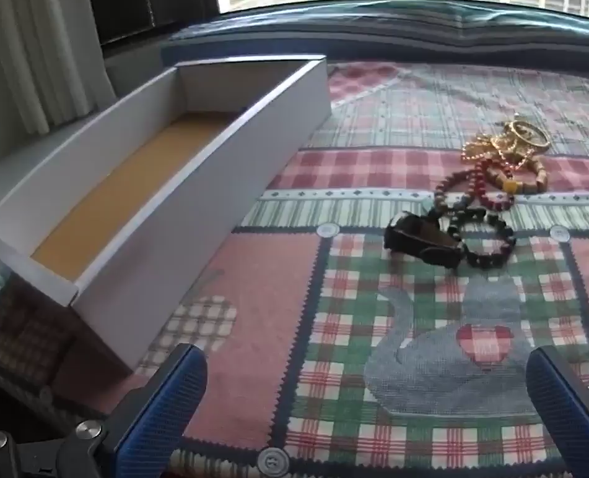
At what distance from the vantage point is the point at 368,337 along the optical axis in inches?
11.25

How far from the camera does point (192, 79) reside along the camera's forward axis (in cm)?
63.8

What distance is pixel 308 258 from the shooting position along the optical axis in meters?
0.36

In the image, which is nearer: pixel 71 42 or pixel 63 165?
pixel 63 165

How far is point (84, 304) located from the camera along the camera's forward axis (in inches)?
9.82

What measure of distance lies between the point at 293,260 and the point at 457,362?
17.6cm

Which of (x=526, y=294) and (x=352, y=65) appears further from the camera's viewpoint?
(x=352, y=65)

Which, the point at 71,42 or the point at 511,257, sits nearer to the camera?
the point at 511,257

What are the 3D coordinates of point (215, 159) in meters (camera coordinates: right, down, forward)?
(-0.077, -0.075, 0.359)

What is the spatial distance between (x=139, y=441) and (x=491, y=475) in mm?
221

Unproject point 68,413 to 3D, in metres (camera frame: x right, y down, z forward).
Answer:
(-0.213, 0.154, 0.277)

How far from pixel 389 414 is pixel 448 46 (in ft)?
2.28

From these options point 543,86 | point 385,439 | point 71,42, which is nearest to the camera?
point 385,439

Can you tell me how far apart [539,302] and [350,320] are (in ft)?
0.53

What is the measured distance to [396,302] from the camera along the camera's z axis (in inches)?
12.05

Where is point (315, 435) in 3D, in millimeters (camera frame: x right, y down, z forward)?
(10, 132, 235)

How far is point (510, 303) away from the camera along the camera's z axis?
27.9 centimetres

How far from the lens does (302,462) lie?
0.734 ft

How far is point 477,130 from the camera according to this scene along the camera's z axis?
1.595 feet

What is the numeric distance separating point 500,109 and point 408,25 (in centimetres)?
27.5

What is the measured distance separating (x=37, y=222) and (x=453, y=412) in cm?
55.1

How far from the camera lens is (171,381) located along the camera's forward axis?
0.300ft

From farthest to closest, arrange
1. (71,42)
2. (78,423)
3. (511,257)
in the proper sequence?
1. (71,42)
2. (511,257)
3. (78,423)
